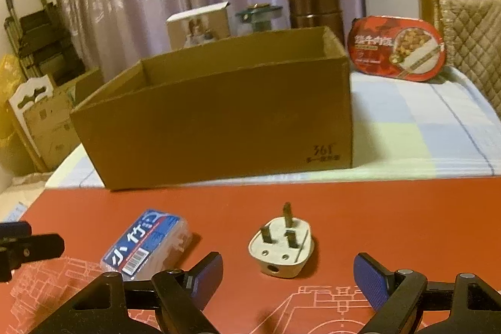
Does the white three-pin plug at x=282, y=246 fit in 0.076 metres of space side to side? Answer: Yep.
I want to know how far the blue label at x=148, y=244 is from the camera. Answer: Approx. 22.3 centimetres.
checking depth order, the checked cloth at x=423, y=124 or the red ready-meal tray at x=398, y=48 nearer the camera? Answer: The checked cloth.
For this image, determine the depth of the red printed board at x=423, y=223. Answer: Approx. 24.3 centimetres.
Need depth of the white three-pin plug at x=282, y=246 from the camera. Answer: Approx. 22.1 centimetres.
